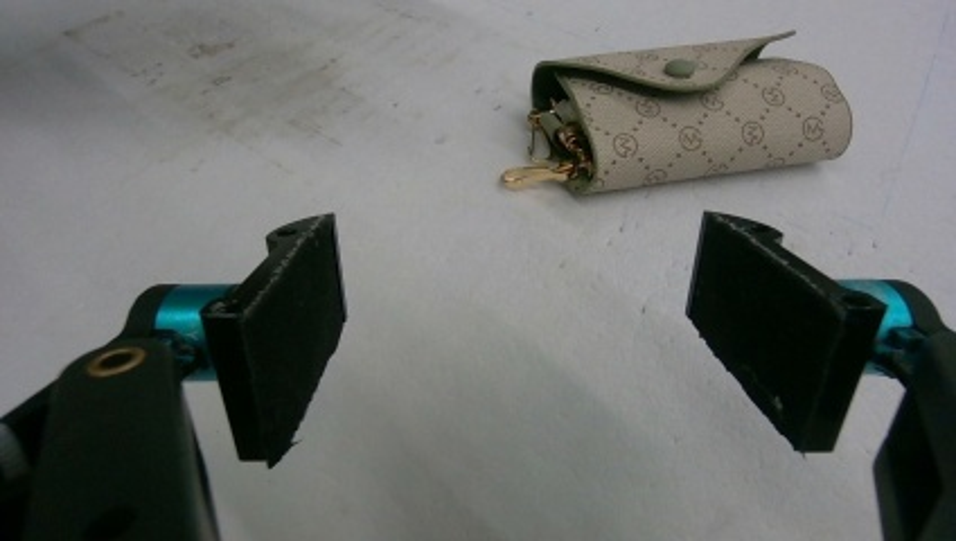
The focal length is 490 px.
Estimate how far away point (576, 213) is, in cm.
17.3
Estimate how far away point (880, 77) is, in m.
0.229
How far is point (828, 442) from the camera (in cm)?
7.6
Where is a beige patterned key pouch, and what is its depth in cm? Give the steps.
Pixel: (691, 111)
Endpoints: (534, 131), (842, 93)
Span in the image = √((842 − 534)² + (131 − 93)²) = 310 px
True span ≈ 11.4 cm
Distance from the camera = focal length × true span / span in the image = 490 × 11.4 / 310 = 18.0 cm
